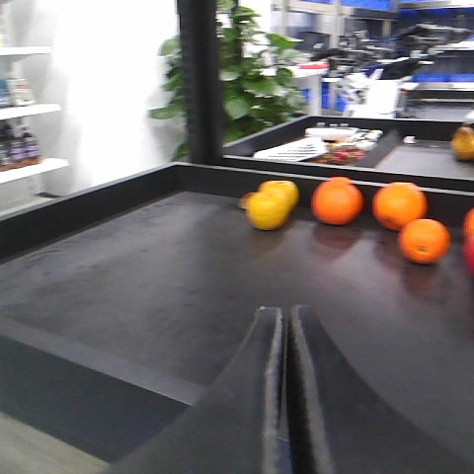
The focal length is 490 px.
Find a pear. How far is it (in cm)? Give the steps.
Location: (465, 142)
Endpoints: (458, 158), (472, 129)
Apparent size = √((472 - 458)² + (158 - 129)²) = 32 px
True size ≈ 9.4 cm
Depth = focal length · true size / apparent size = 490 · 9.4 / 32 = 143.9 cm
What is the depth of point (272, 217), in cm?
95.7
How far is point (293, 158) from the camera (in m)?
1.411
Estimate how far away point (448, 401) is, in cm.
50.7
